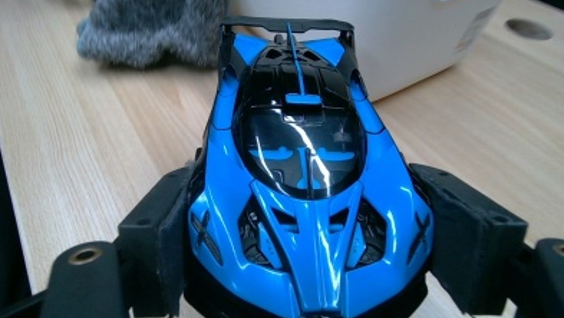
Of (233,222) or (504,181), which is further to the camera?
(504,181)

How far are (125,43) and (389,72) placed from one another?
0.217 metres

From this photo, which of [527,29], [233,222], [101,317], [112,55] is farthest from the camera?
[527,29]

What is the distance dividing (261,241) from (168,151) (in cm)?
16.8

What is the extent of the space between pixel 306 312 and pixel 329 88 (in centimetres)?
6.0

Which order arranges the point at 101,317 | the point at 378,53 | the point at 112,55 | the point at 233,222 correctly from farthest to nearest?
1. the point at 112,55
2. the point at 378,53
3. the point at 233,222
4. the point at 101,317

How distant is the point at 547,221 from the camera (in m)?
0.203

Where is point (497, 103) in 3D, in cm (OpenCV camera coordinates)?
(19.0, -4.9, 27.7)

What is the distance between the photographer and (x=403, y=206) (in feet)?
0.255

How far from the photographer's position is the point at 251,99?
88 millimetres

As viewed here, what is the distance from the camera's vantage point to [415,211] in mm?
78

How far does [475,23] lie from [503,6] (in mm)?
217

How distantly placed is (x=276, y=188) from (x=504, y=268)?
52 millimetres

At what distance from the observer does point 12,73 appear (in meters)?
0.260

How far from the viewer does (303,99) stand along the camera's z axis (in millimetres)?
87

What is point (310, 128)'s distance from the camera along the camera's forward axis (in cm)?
8.4

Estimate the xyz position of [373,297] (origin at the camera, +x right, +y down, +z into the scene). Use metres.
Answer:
(0.019, 0.029, 0.066)

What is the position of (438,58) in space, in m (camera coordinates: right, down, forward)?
(0.131, -0.085, 0.263)

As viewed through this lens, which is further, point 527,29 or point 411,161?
point 527,29

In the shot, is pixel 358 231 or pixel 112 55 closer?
pixel 358 231

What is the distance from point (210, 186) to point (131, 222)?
0.020 m

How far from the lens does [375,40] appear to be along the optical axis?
206mm

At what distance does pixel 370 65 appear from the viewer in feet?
0.729
